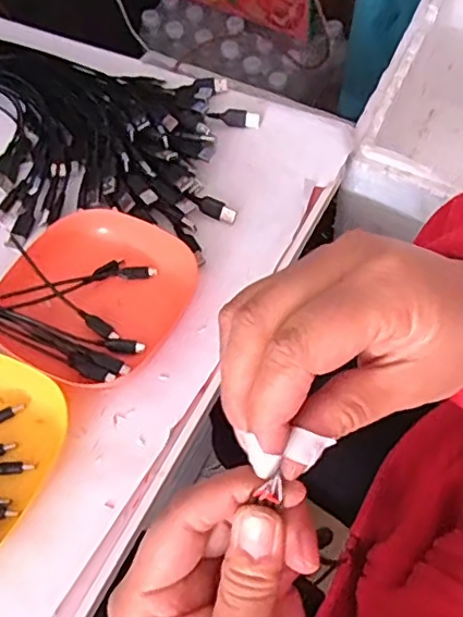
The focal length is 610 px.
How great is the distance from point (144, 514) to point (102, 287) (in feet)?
0.581

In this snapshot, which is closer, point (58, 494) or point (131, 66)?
point (58, 494)

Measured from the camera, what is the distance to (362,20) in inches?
33.16

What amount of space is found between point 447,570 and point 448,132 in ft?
2.221

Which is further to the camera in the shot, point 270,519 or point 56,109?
point 56,109

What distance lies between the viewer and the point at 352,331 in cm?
19.4

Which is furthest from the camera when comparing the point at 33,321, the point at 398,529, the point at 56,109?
the point at 56,109

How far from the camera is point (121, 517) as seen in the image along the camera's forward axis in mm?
412

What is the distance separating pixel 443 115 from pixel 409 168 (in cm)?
35.3

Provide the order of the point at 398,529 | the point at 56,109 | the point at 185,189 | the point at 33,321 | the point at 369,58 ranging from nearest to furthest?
the point at 398,529, the point at 33,321, the point at 185,189, the point at 56,109, the point at 369,58

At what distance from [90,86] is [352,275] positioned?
1.537 ft

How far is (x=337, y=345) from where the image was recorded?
0.194m

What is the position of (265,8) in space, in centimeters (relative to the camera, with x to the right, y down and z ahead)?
(5.9, -51.2, 102.2)

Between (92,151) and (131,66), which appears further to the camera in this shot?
(131,66)

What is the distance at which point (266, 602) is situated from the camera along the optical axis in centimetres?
21.4

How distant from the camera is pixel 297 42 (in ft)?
3.429

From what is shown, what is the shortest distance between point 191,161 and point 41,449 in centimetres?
26.4

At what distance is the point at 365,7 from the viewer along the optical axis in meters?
0.822

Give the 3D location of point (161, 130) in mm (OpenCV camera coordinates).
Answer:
(-60, -157, 539)

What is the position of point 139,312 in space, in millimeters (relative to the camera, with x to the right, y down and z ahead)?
(-70, 3, 484)

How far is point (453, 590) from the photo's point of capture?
0.284m

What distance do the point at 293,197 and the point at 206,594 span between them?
361 millimetres

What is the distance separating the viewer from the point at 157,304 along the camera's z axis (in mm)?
486
